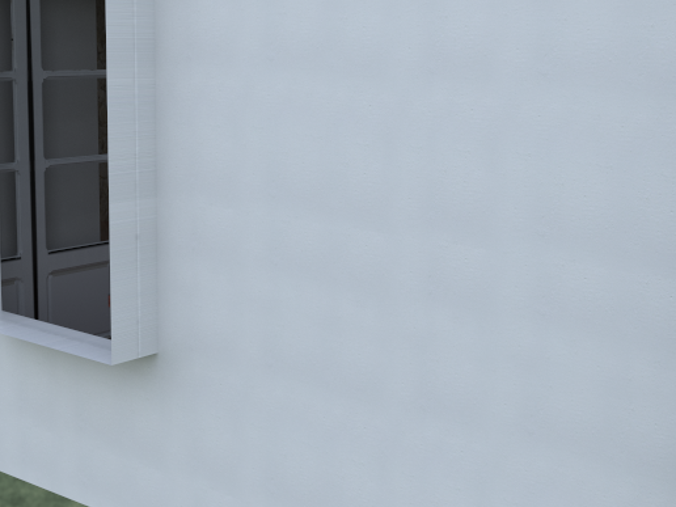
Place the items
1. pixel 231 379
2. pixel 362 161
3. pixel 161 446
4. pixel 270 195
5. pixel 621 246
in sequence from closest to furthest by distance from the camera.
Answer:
pixel 621 246 → pixel 362 161 → pixel 270 195 → pixel 231 379 → pixel 161 446

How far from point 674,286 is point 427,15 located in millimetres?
1059

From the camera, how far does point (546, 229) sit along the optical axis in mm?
3168

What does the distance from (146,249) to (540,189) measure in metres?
1.62

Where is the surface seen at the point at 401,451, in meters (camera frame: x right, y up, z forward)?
(0.20, -0.61, 3.63)

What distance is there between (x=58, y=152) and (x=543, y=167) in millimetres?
3734

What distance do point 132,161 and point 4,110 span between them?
2.16 metres

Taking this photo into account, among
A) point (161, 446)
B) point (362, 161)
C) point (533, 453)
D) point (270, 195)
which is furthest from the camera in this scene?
point (161, 446)

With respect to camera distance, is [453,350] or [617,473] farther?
[453,350]

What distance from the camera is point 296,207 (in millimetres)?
3770

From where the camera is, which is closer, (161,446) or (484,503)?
(484,503)

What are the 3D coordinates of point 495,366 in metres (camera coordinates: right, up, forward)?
(0.46, -0.33, 3.35)

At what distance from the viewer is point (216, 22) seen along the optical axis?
3.89 meters

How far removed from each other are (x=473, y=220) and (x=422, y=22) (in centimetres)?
60

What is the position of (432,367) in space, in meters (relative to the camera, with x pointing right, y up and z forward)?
(0.29, -0.34, 3.50)

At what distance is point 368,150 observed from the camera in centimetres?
354

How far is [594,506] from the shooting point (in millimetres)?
3200

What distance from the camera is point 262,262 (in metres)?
3.91

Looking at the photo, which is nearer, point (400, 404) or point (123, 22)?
point (400, 404)

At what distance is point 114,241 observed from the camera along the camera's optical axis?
13.4ft

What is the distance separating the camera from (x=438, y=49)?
3319mm

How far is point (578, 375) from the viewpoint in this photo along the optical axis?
10.4ft

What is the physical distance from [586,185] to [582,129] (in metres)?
0.15
